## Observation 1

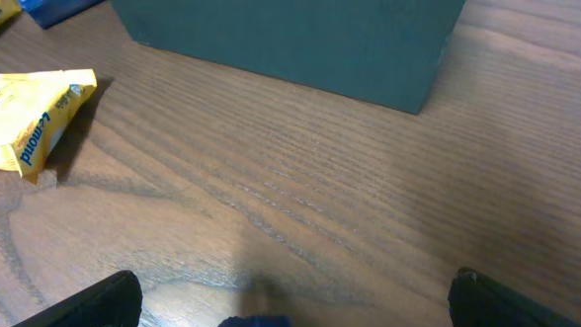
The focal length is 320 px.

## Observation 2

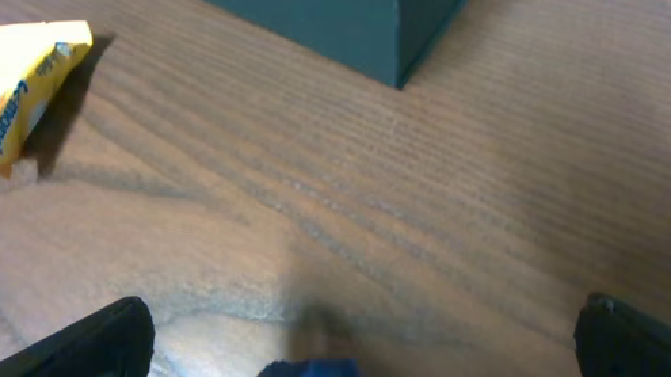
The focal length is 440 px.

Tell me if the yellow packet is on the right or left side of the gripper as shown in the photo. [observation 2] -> left
